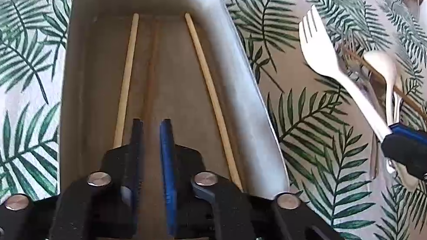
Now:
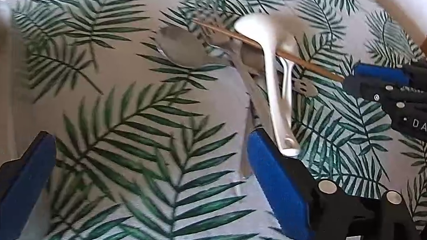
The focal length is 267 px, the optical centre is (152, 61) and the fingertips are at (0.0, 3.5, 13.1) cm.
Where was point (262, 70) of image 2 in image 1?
[380, 98]
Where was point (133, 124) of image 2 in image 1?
[308, 124]
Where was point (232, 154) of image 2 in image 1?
[365, 159]
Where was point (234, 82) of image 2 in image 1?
[362, 102]
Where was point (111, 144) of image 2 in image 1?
[295, 139]
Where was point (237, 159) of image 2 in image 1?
[368, 163]
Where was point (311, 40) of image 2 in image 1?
[404, 82]
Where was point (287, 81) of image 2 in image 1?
[397, 111]
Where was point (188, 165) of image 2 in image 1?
[343, 163]
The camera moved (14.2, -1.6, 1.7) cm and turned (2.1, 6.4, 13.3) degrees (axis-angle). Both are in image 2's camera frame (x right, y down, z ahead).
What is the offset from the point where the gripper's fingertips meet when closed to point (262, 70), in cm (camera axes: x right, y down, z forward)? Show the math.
Same point in image 1: (380, 98)
Lens distortion: too large to triangulate
Depth ≈ 23.5 cm
Right of the camera ≈ 10.3 cm
Down from the camera ≈ 0.9 cm
Offset = (right, down, depth) - fingertips = (10.3, 0.9, 23.5) - (0.0, 3.5, 13.1) = (10.3, -2.6, 10.4) cm
Between the fingers? no
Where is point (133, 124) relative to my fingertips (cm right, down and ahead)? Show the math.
Same point in image 1: (308, 124)
Lens distortion: too large to triangulate
Depth ≈ 20.1 cm
Right of the camera ≈ -1.5 cm
Down from the camera ≈ 4.9 cm
Offset = (right, down, depth) - fingertips = (-1.5, 4.9, 20.1) - (0.0, 3.5, 13.1) = (-1.5, 1.4, 7.0) cm
Between the fingers? no
